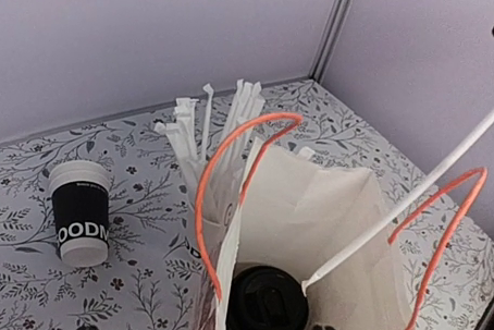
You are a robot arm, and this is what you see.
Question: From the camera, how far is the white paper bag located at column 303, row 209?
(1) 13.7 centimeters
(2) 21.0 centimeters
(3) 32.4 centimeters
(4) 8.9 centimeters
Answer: 3

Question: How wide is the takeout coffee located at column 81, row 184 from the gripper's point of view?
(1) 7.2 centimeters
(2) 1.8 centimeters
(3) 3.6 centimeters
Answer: 1

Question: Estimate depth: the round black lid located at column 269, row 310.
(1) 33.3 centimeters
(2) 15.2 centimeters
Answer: 1

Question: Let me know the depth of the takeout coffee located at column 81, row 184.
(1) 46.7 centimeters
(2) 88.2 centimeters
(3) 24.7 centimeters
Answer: 1

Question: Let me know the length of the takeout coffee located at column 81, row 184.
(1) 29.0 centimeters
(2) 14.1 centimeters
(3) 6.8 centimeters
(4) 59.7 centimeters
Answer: 2

